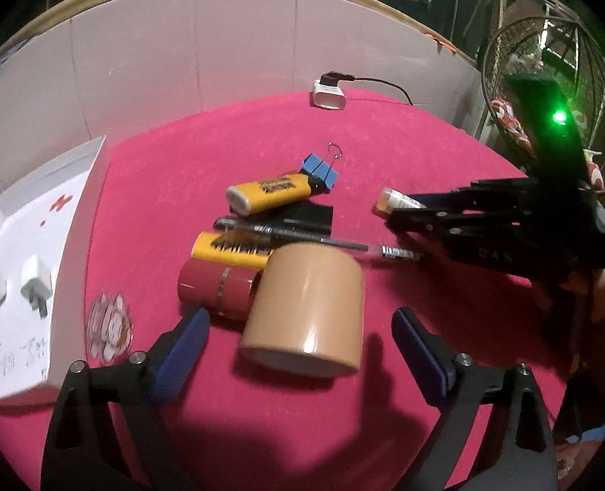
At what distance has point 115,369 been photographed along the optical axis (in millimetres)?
56

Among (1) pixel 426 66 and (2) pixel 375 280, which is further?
(1) pixel 426 66

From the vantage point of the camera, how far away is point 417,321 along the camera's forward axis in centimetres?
9.4

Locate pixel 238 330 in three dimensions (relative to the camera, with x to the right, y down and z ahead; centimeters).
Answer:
(-3.5, 4.7, 12.4)

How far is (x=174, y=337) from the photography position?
0.080 metres

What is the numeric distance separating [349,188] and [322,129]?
13.8 centimetres

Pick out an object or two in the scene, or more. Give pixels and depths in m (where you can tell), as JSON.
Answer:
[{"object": "tape roll", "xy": [307, 315], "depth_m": 0.083}, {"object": "white tray", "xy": [84, 210]}]

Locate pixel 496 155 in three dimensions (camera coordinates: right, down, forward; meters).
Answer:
(0.392, -0.182, 0.341)

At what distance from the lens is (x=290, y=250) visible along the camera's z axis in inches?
4.12

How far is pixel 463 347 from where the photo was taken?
0.393ft

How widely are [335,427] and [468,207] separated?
0.592 ft

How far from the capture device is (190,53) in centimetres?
25.4

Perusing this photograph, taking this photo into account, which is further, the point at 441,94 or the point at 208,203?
the point at 441,94

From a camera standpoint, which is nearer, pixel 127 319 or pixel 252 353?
pixel 252 353

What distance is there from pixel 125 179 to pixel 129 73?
18.7cm

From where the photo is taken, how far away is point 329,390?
0.346ft

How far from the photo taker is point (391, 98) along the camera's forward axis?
478 mm

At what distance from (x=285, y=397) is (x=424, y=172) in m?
0.268
